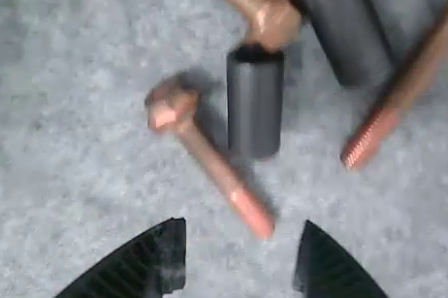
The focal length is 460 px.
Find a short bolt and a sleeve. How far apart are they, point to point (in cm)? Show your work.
Short bolt: pixel (209, 156), depth ≈ 16.3 cm
Sleeve: pixel (255, 102), depth ≈ 14.5 cm
Offset in the image plane ≈ 2.3 cm
Depth offset = 16.3 - 14.5 = 1.8 cm
Total distance = √(offset in the image plane² + depth offset²) = √(2.3² + 1.8²) = 2.9 cm
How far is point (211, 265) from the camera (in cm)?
20.8
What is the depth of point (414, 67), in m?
0.14
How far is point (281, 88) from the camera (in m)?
0.15
